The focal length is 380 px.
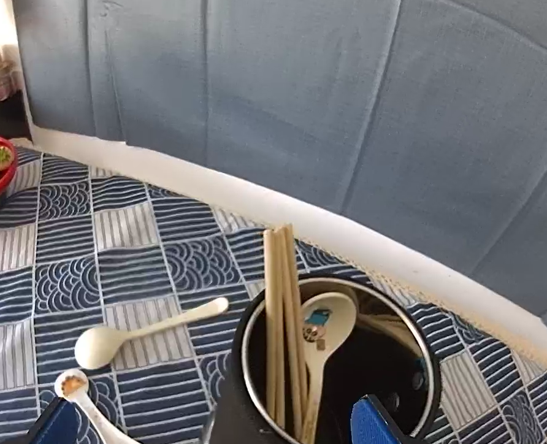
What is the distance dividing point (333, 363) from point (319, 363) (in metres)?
0.018

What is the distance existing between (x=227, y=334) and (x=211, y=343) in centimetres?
1.9

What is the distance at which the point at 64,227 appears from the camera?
16.10 inches

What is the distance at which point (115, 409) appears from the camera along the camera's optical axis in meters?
0.262

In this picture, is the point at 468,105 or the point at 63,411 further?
the point at 468,105

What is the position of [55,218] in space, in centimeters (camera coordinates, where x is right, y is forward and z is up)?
(-27.0, 41.8, 1.5)

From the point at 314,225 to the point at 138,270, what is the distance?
0.775ft

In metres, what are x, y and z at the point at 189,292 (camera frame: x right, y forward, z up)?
(-0.085, 0.372, -0.071)

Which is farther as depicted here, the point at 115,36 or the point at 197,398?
the point at 115,36

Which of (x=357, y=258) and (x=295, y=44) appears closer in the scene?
(x=295, y=44)

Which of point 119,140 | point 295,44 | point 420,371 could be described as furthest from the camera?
point 119,140

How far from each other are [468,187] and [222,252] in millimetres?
299

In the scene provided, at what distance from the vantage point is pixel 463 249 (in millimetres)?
447

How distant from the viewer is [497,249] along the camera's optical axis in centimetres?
42.2

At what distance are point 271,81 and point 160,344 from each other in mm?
313

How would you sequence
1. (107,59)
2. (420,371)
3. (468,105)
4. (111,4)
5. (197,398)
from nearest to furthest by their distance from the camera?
(420,371)
(197,398)
(468,105)
(111,4)
(107,59)

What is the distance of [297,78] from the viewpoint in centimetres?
41.0

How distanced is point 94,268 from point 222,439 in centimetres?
25.2

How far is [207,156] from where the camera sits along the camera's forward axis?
0.524 meters

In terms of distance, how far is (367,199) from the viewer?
0.468 m

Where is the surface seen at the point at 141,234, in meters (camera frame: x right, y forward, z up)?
(-0.152, 0.420, -0.012)

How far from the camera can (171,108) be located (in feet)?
1.620

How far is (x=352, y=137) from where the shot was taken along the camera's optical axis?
428 millimetres
